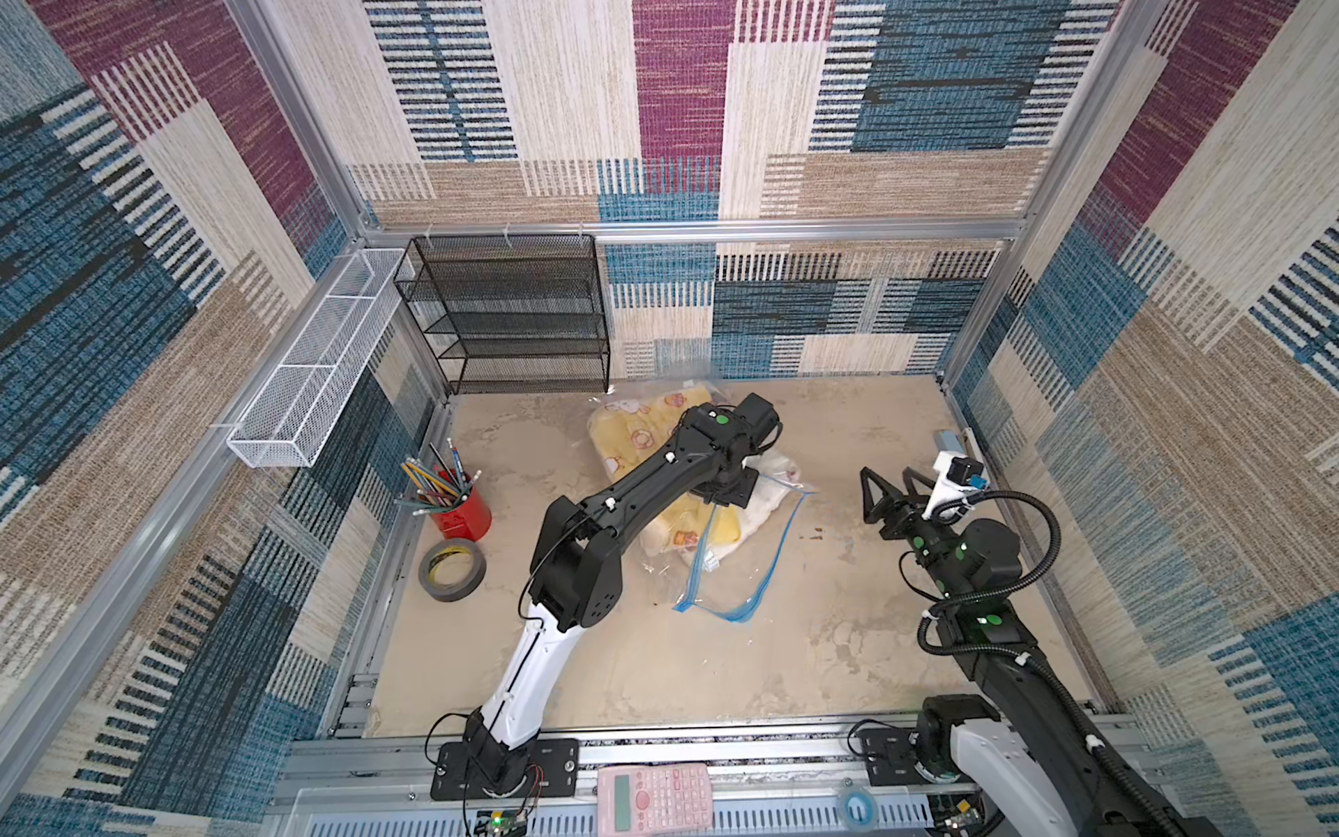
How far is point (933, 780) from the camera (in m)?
0.732
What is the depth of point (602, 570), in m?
0.530
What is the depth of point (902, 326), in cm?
116.2
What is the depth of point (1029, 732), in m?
0.518
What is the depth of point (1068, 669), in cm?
84.2
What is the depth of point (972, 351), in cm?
117.0
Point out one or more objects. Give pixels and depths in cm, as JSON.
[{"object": "black wire mesh shelf", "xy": [493, 310], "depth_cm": 110.7}, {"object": "red pencil cup", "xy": [475, 519], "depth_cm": 97.5}]
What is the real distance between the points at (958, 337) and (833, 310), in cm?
30.0
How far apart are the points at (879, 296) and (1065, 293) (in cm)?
32.0
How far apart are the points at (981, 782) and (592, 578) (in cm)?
50.2
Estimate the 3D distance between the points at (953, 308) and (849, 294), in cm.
23.2
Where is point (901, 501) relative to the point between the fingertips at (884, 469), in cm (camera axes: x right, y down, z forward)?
-1.4, 3.5, -9.1
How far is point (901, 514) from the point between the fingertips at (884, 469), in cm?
10.8
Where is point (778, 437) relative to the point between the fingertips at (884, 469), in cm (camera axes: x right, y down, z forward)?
-15.8, -4.8, -0.7
